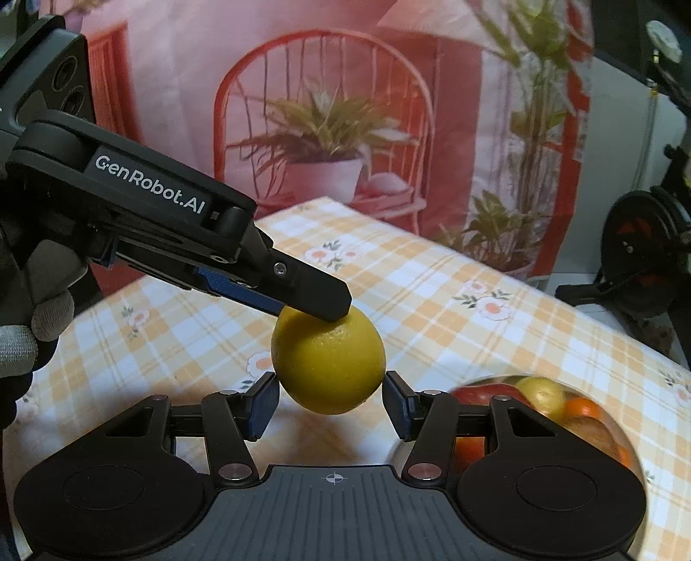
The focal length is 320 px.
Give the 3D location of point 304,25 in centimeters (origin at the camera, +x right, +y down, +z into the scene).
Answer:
(-4.3, -45.5, 38.5)

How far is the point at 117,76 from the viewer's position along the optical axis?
1.162ft

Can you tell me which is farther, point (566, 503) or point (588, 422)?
point (588, 422)

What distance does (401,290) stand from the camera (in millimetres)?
336

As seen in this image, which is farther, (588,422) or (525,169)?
(525,169)

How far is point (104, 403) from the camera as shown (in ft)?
0.732

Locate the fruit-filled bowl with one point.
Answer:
[622,436]

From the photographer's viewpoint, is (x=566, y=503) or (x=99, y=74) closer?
(x=566, y=503)

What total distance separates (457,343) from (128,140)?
277mm

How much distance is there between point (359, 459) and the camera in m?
0.193

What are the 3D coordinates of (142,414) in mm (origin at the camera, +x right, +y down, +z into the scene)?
(-52, 31, 75)

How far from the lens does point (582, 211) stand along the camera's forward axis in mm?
1029

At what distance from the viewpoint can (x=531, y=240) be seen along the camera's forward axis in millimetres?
744

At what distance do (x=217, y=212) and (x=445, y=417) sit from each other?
8.5 centimetres

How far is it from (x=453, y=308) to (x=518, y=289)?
0.100m

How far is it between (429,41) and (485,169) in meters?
0.311

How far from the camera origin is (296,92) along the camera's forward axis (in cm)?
46.2

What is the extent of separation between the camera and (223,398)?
9.1 centimetres
